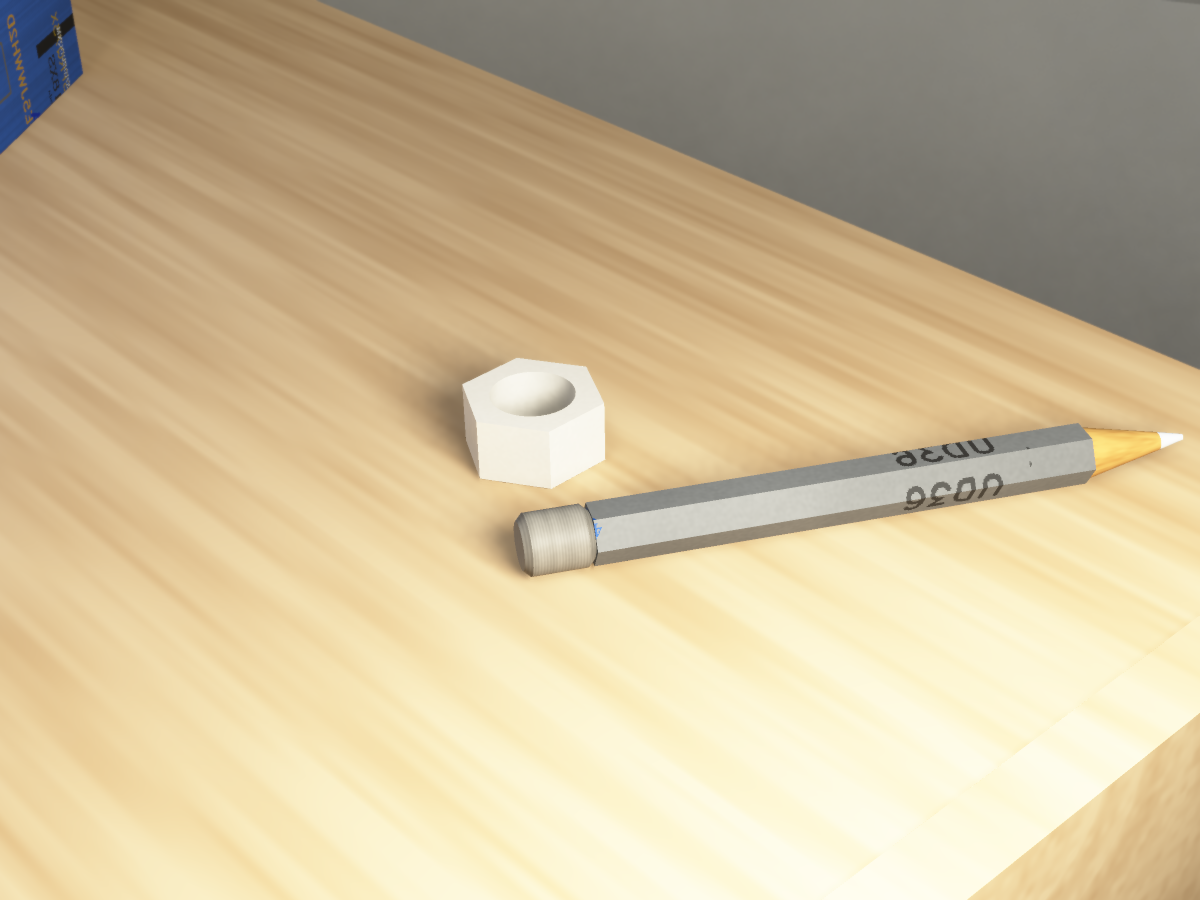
From where this photo was taken, how far away is the nut at pixel [534, 438]?
27.8 centimetres
How far off is the pencil at pixel [822, 496] from whoever took this picture?
26.8 centimetres
Work out how far point [1088, 573] is from the nut at pixel [534, 438].
8.0 centimetres
I'd like to know the distance between the pencil at pixel [822, 496] and point [729, 169].
66.5 centimetres
How much distance separates the camera from point [106, 884]?
21.7 centimetres
Please report the distance between the lens and point [729, 169].
91.6 centimetres
Let me check the distance from point [718, 297] to point [106, 884].
15.7 centimetres
